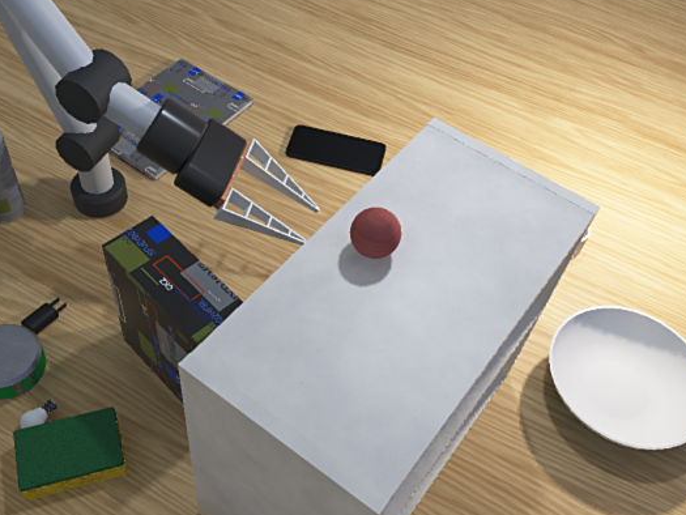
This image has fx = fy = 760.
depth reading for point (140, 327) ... 0.835 metres
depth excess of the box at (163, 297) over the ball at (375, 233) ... 0.135 metres
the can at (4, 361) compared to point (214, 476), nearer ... Point (214, 476)
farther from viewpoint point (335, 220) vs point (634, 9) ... Point (634, 9)
